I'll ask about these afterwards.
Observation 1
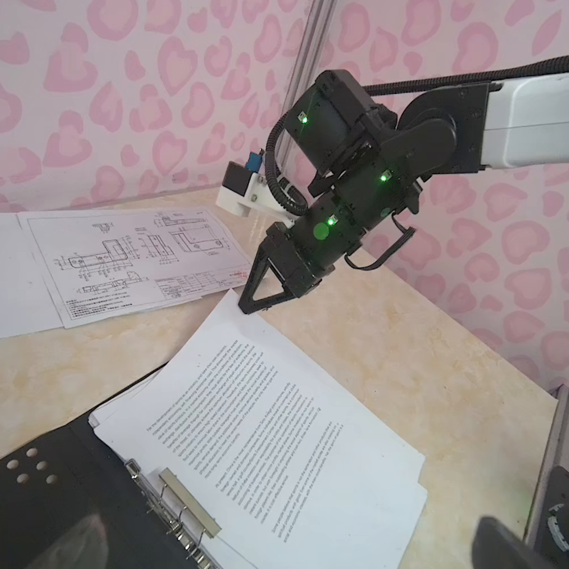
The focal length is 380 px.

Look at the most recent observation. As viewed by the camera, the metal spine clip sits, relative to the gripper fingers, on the left.
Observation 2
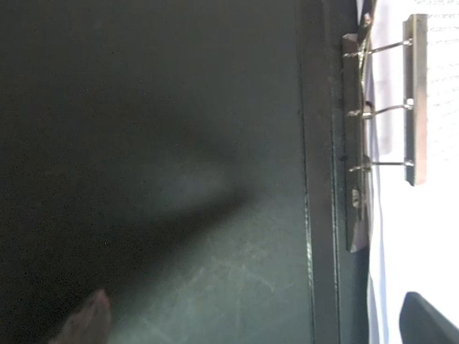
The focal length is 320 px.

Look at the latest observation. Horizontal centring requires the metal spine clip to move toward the left.
